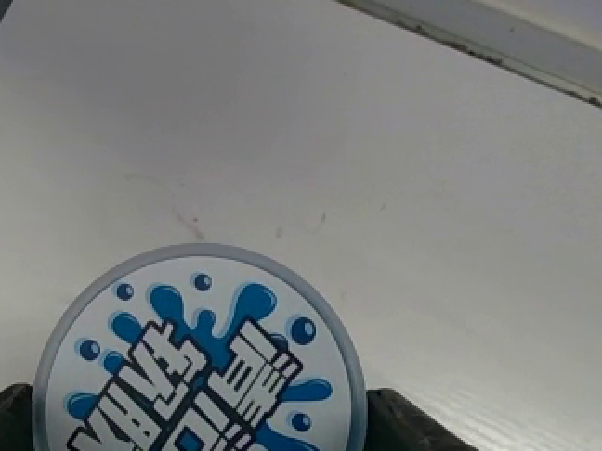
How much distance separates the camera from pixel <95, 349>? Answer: It's about 0.135 m away.
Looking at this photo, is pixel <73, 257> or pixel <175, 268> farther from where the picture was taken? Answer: Pixel <73, 257> is deeper.
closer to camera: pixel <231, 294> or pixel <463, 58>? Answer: pixel <231, 294>
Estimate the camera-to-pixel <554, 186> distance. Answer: Close to 0.346 m.
